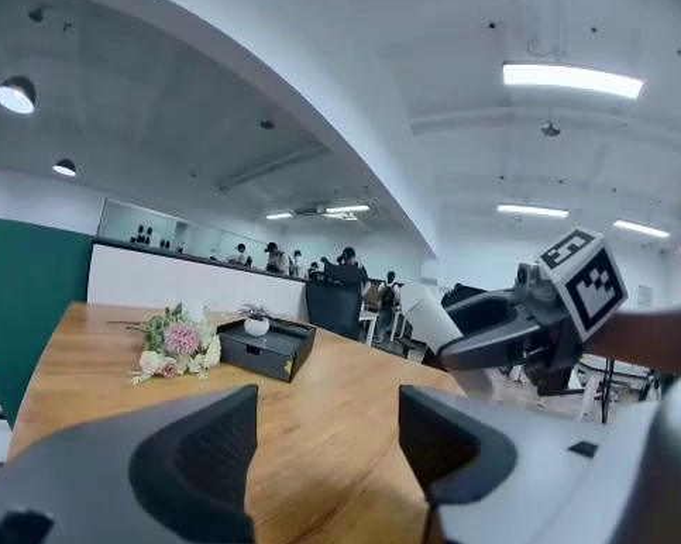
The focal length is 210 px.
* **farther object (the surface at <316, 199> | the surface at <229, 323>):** the surface at <316, 199>
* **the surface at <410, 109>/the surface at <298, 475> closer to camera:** the surface at <298, 475>
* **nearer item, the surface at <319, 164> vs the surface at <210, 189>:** the surface at <319, 164>
